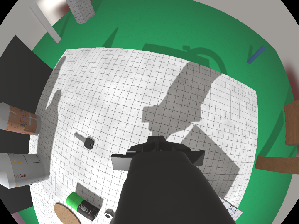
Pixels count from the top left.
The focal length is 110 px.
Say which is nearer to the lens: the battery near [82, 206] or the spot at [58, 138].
I'd say the battery near [82, 206].
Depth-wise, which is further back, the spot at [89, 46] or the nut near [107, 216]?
The spot at [89, 46].
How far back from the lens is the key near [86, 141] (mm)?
About 163 mm.
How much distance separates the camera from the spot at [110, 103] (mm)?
Looks like 182 mm.
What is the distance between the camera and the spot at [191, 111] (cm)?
I'd estimate 17.7 cm.
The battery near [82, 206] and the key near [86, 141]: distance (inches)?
About 5.0 in apart.
